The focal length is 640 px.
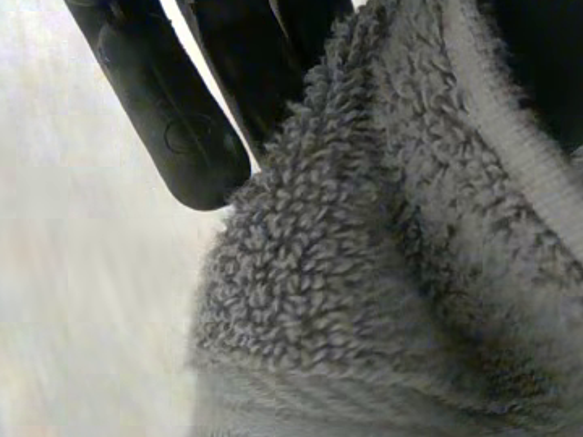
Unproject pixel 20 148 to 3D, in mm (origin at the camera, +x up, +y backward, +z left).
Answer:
(58, -546, 217)

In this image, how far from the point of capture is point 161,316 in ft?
1.67

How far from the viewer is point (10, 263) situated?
515 millimetres

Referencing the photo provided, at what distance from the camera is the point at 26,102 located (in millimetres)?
559

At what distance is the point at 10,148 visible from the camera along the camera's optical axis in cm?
54.5

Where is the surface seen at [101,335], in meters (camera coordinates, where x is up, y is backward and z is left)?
(-0.087, -0.501, 0.140)

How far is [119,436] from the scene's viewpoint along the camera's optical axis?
0.48m

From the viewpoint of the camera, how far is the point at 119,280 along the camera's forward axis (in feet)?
1.69

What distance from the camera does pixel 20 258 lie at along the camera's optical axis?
20.34 inches

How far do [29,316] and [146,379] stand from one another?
0.323 feet

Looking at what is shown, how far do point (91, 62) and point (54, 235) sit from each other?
15.9 centimetres

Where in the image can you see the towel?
[509, 371]

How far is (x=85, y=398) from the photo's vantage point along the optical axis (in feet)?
1.59
